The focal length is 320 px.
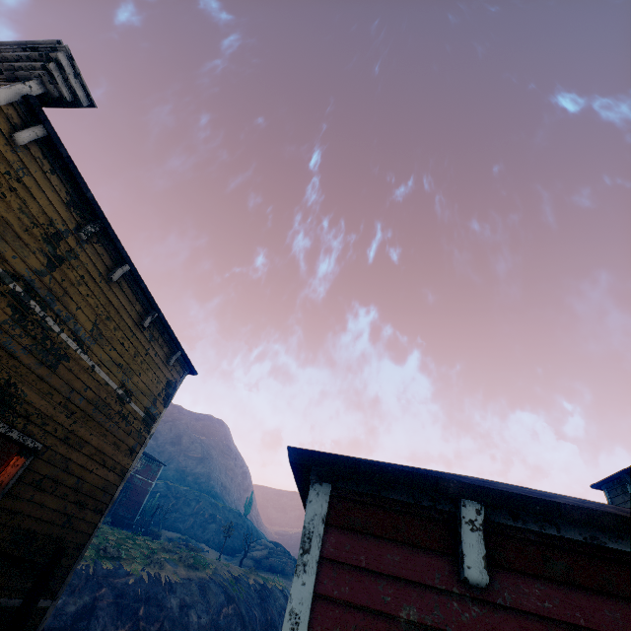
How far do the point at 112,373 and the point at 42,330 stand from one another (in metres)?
2.06

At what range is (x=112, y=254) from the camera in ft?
23.6

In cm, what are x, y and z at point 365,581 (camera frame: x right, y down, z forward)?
(36, 191, 227)

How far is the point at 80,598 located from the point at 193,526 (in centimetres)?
3502

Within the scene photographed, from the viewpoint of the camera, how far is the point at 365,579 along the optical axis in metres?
2.27

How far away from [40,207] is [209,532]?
5549cm

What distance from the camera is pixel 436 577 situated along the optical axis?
7.40ft

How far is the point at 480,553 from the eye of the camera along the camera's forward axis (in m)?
2.25

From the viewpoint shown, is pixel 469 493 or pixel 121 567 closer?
pixel 469 493

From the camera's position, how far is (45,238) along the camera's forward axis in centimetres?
573

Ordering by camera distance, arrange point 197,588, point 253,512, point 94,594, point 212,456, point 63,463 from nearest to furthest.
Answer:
point 63,463
point 94,594
point 197,588
point 212,456
point 253,512

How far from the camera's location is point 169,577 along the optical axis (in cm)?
2227

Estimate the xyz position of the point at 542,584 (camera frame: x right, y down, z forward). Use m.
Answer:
(1.59, 1.88, 2.21)

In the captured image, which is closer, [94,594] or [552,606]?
[552,606]

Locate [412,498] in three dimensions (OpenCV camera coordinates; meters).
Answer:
(0.79, 1.49, 2.58)

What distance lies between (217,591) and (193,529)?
27603 mm

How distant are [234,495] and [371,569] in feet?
256

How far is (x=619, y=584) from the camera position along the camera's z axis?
219 centimetres

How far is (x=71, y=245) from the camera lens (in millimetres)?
6211

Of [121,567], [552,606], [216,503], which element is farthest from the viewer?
[216,503]

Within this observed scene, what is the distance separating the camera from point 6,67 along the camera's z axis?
5.37 m

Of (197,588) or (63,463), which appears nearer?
(63,463)

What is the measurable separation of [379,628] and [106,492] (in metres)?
8.48
